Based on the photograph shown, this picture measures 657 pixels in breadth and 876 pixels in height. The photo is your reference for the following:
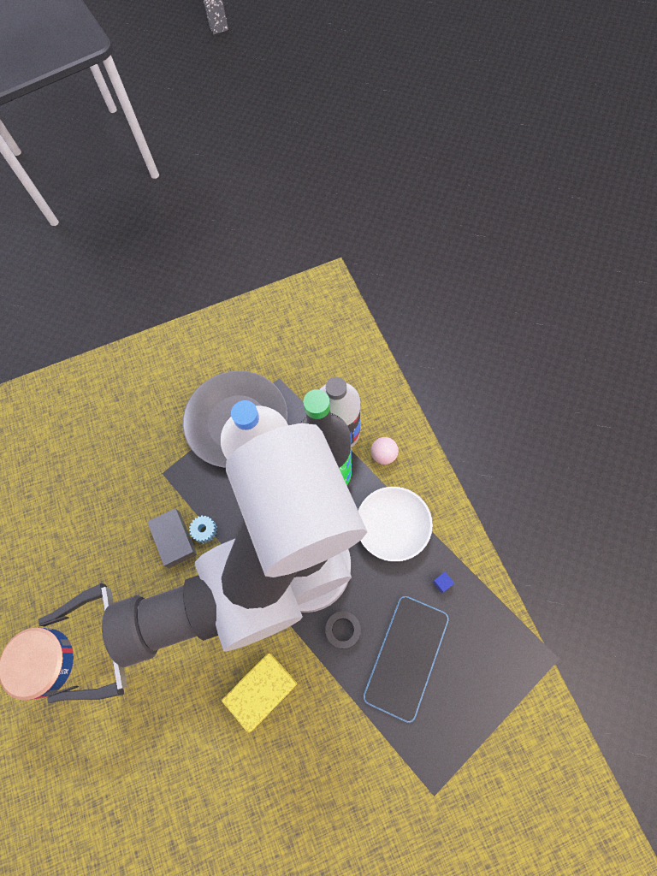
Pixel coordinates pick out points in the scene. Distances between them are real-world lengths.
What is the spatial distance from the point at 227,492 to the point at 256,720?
0.342 metres

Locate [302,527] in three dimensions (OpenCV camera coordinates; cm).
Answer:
(-2.3, 7.8, 50.8)

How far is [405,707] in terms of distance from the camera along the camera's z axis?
0.817m

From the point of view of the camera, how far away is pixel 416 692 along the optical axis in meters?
0.823

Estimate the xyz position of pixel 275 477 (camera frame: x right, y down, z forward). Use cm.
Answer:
(-4.7, 3.6, 52.6)

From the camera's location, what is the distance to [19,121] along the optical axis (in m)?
2.177

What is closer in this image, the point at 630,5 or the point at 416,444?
the point at 416,444

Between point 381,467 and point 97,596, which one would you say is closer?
point 97,596

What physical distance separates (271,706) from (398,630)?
0.679ft

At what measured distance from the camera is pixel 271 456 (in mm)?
533

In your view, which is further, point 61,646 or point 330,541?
point 61,646

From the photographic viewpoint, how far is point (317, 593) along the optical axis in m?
0.790

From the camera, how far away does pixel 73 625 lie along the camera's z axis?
2.910 ft

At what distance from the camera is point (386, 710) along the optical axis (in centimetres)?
81.6

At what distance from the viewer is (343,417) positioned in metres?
0.853

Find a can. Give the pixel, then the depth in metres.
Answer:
(36, 663), 0.728 metres

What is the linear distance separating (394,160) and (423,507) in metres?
1.553

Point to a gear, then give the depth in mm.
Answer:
[198,528], 915 mm

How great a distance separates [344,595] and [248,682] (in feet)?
0.600
